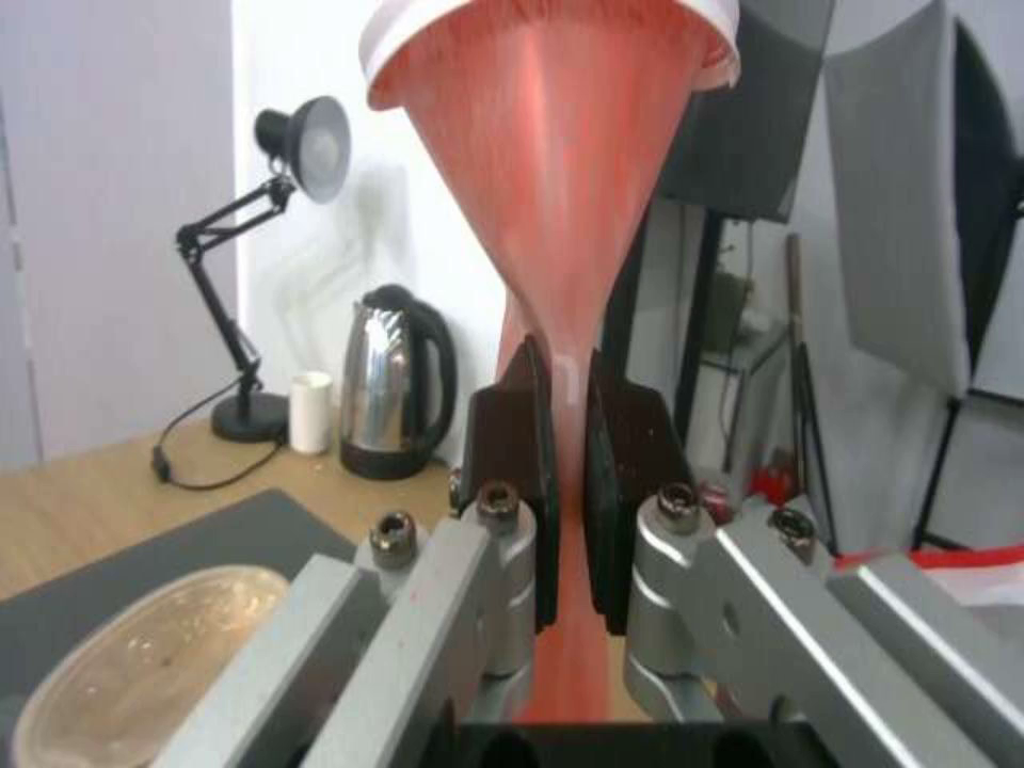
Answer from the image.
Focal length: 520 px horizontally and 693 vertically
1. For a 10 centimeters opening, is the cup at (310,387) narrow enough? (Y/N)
Y
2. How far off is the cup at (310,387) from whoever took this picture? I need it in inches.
approximately 34.6 inches
